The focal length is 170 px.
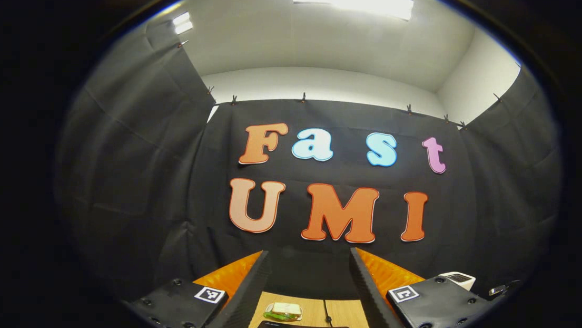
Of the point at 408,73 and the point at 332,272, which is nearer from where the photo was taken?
the point at 332,272

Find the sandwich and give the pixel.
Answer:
(284, 311)

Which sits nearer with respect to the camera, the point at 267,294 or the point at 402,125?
the point at 267,294

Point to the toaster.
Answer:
(458, 279)

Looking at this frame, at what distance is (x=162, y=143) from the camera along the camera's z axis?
0.70 meters

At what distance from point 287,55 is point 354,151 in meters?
2.29

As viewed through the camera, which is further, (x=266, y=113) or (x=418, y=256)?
(x=266, y=113)

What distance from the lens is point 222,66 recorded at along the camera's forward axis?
2371mm

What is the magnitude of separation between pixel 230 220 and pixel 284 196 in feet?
1.10

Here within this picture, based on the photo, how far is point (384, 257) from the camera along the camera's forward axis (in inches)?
22.66

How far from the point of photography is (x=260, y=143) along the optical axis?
0.97 meters

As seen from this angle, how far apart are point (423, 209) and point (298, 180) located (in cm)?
66.7

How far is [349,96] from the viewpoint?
2079 mm

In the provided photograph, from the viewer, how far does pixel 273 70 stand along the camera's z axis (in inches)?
93.71

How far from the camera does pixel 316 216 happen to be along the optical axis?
0.75 m

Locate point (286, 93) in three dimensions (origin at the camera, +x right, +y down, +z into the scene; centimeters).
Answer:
(-8.3, -113.6, 219.3)

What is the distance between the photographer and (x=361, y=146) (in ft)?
2.78

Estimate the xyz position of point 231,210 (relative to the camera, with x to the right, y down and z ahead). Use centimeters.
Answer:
(-32.4, 27.5, 83.6)

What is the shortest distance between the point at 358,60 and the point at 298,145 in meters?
2.25
